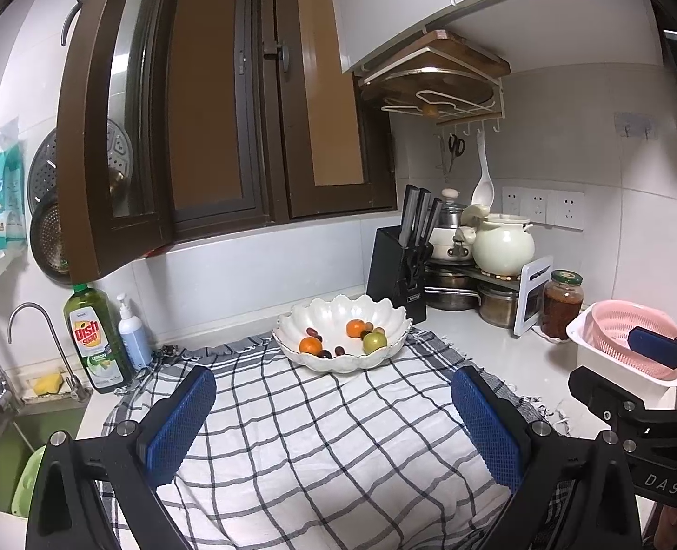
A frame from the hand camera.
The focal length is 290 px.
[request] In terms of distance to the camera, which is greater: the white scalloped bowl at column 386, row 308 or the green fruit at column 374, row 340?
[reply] white scalloped bowl
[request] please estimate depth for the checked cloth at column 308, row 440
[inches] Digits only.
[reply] 13.8
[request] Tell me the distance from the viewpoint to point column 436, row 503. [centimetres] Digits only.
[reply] 22.9
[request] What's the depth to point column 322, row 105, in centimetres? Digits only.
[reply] 71.9
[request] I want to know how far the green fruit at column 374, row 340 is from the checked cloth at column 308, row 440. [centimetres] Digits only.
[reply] 23.8
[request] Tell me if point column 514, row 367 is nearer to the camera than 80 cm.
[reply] Yes
